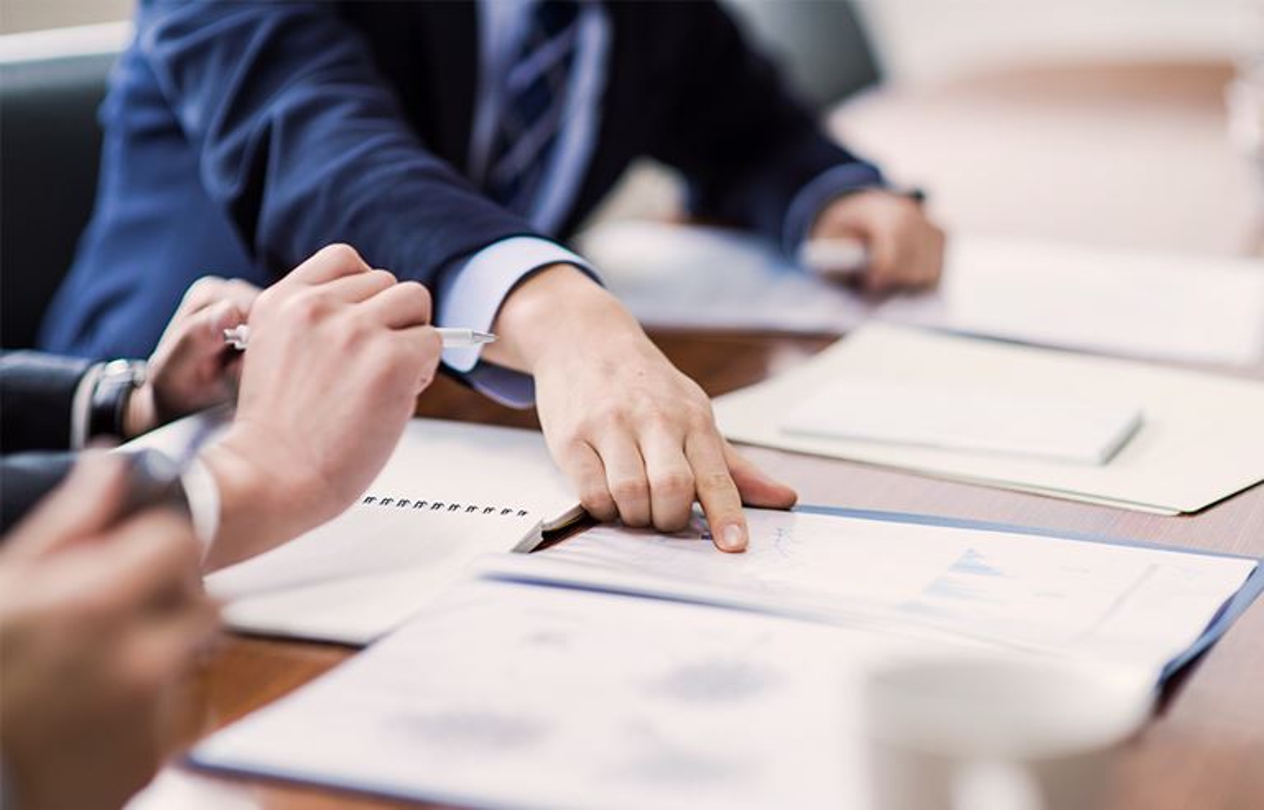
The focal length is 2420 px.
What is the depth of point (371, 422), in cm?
103.4
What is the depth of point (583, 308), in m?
1.208
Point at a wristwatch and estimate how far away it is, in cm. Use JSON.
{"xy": [112, 397], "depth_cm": 118.2}
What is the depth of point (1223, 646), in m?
0.982
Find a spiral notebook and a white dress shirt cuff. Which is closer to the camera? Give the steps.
Spiral notebook: pixel (397, 534), depth ≈ 107.1 cm
White dress shirt cuff: pixel (486, 302), depth ≈ 122.9 cm
Comparison: 107.1 < 122.9
Closer to the camera: spiral notebook
